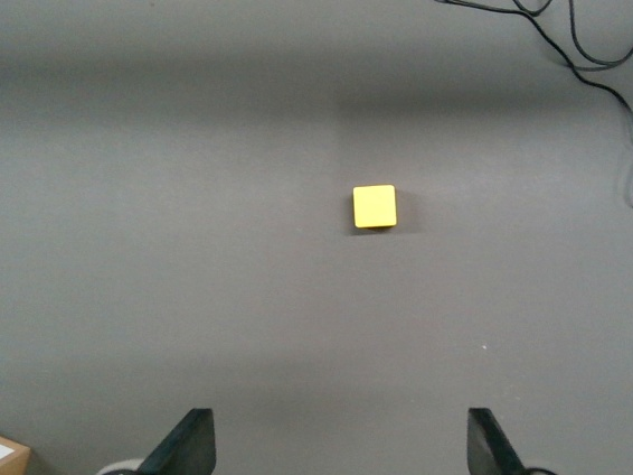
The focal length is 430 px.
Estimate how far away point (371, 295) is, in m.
0.59
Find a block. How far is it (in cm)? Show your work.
Position in the image: (374, 202)
Endpoints: (353, 207), (395, 205)
Size in pixels = √((395 - 353)² + (207 - 205)²) = 42 px
Real size ≈ 5.1 cm
Depth = focal length · real size / size in pixels = 430 · 5.1 / 42 = 52.2 cm
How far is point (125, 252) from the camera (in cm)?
61.4
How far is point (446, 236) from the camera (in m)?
0.58
